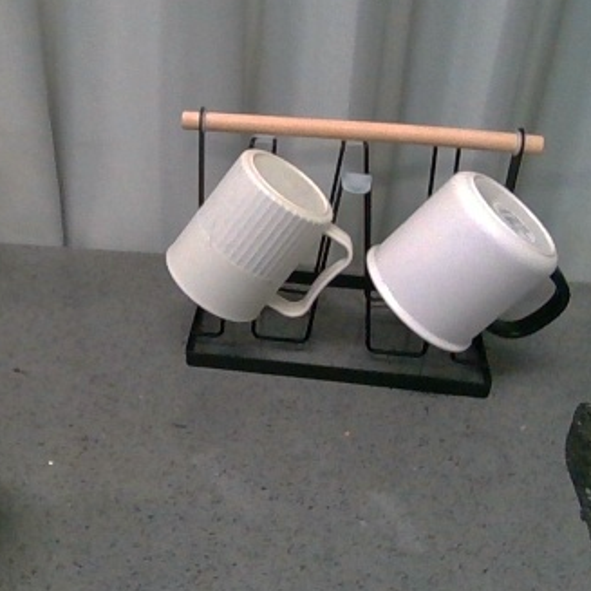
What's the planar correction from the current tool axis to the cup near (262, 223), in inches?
Right: 1.3 inches, down: 5.6 inches
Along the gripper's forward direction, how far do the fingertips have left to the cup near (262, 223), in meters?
Around 0.339 meters
